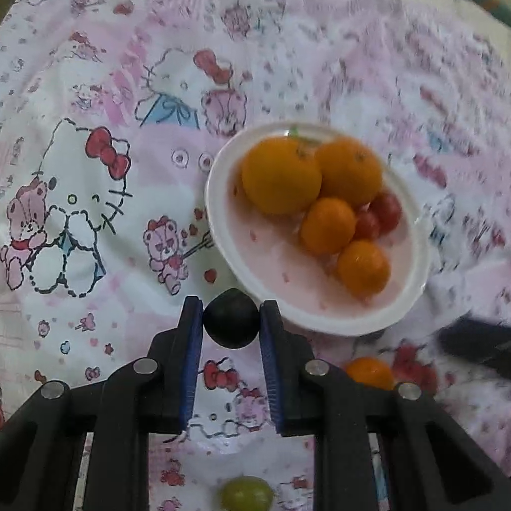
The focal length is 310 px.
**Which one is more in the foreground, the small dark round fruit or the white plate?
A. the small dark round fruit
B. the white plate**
A. the small dark round fruit

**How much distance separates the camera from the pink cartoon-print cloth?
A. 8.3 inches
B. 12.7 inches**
A. 8.3 inches

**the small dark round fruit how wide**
0.8 inches

